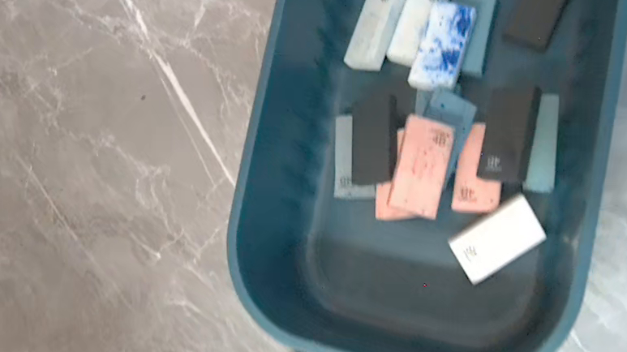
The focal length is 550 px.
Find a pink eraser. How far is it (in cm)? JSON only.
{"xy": [430, 139], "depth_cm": 27.0}
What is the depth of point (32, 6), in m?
0.408
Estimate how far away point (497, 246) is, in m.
0.279
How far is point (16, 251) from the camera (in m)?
0.383
